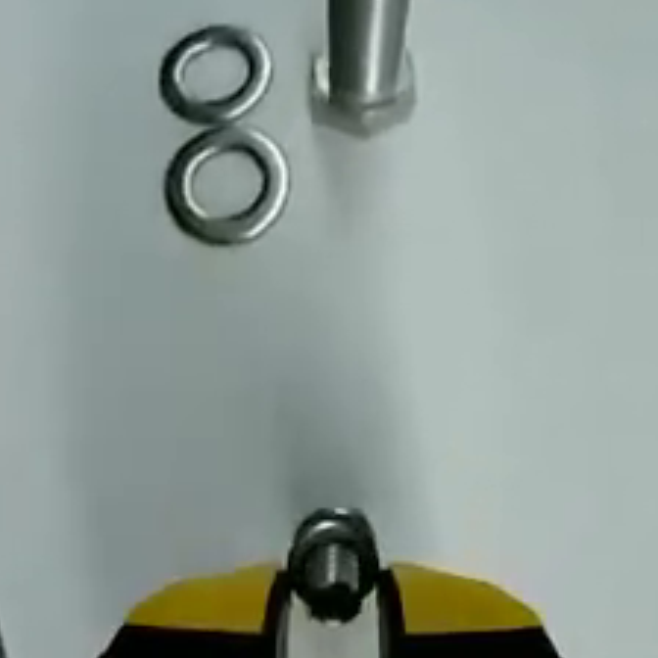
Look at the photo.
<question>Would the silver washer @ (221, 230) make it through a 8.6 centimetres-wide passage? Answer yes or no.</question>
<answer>Yes.</answer>
